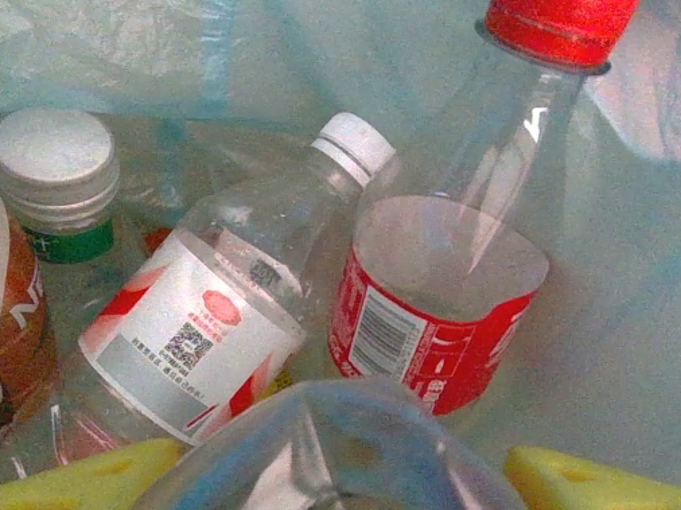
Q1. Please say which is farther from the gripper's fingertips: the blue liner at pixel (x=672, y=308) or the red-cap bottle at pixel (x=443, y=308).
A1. The blue liner

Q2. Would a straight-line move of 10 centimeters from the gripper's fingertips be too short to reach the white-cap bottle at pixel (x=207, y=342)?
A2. No

